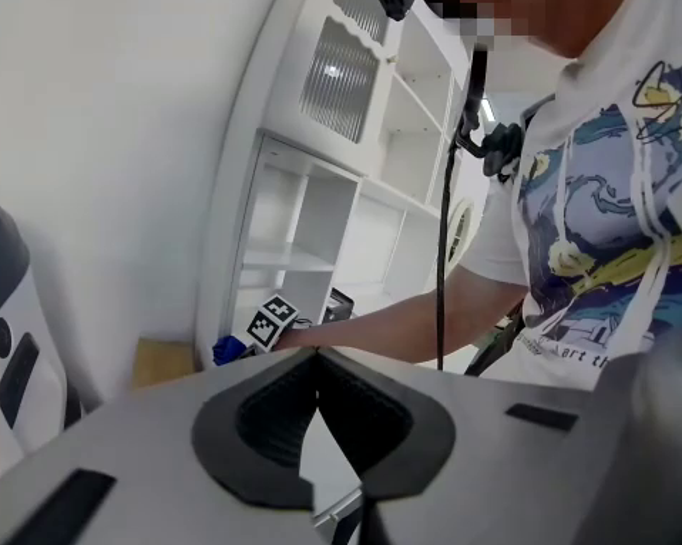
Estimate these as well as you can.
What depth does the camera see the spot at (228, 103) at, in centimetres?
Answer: Roughly 40.1 cm
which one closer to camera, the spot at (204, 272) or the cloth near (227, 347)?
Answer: The cloth near (227, 347)
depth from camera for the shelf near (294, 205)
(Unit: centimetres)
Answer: Roughly 65.6 cm
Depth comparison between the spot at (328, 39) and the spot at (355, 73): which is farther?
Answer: The spot at (355, 73)
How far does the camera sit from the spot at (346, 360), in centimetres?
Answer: Roughly 9.5 cm
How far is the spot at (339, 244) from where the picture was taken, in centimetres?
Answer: Roughly 55.6 cm
